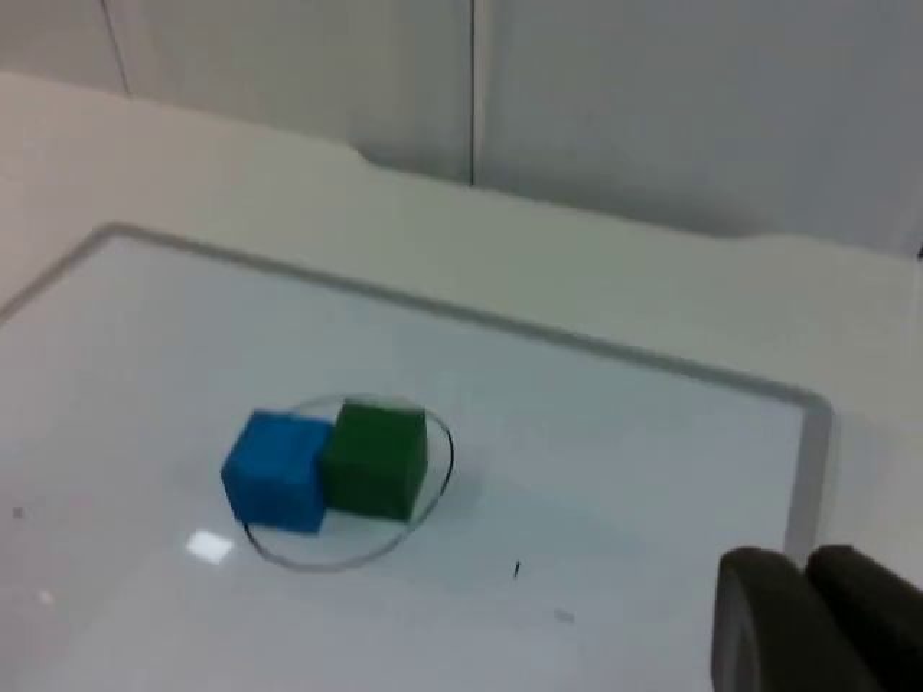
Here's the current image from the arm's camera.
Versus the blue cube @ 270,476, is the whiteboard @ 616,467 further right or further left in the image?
right
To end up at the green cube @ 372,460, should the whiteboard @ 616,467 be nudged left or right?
left
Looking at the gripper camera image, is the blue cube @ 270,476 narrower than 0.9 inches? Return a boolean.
false
